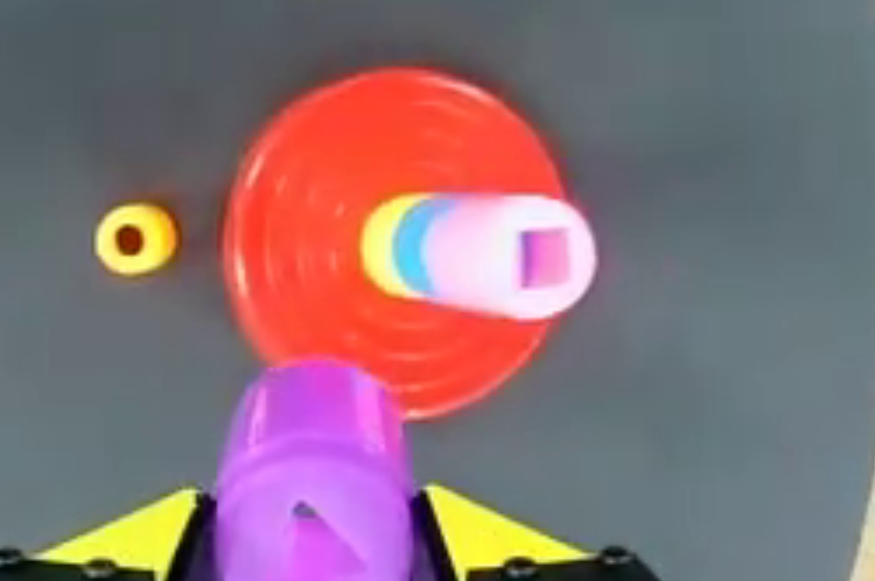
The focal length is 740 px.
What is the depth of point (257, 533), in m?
0.101
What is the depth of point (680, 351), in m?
0.387
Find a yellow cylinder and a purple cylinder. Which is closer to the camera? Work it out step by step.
Yellow cylinder: at (141, 236), depth ~ 31.2 cm
Purple cylinder: at (320, 484), depth ~ 10.1 cm
Compare the depths: 10.1 < 31.2
Closer: purple cylinder
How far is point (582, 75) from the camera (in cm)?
37.8
